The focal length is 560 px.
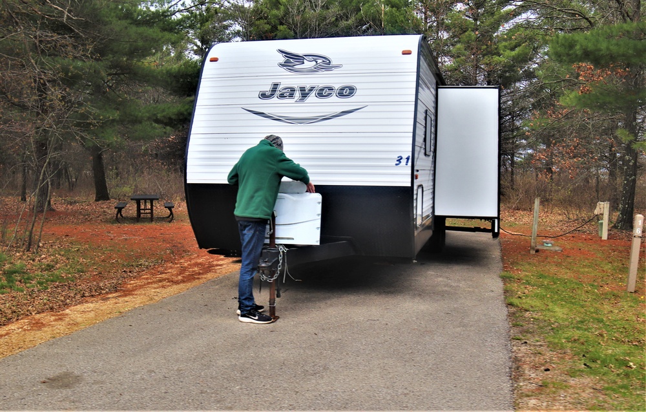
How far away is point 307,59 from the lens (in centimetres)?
684

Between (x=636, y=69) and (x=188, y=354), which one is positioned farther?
(x=636, y=69)

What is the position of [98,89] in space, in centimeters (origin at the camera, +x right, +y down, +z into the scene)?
(-701, -363, 1758)

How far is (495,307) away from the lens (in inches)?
256

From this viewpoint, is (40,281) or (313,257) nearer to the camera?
(313,257)

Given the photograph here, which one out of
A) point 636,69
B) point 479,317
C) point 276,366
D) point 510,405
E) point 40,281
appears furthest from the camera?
point 636,69

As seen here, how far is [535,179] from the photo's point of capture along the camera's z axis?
21.9 metres

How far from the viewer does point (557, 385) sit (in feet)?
13.4

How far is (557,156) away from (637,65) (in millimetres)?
10778

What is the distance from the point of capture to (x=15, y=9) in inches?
413

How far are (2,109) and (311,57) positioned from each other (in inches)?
383

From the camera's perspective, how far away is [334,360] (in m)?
4.60

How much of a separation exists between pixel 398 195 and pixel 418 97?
1311 millimetres

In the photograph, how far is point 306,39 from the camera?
23.0 ft

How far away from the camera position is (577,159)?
62.9ft

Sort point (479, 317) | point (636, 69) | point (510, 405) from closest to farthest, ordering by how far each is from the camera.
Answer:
point (510, 405), point (479, 317), point (636, 69)

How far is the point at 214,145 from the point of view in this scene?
6898mm

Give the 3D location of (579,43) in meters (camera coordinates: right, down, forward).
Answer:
(4.61, -2.91, 10.09)

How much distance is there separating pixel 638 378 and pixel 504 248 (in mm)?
7759

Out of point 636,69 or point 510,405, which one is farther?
point 636,69

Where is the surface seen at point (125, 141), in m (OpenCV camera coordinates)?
(-6.94, -2.25, 19.78)

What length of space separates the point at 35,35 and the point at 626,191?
1483 centimetres

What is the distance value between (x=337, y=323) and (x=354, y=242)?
128 centimetres
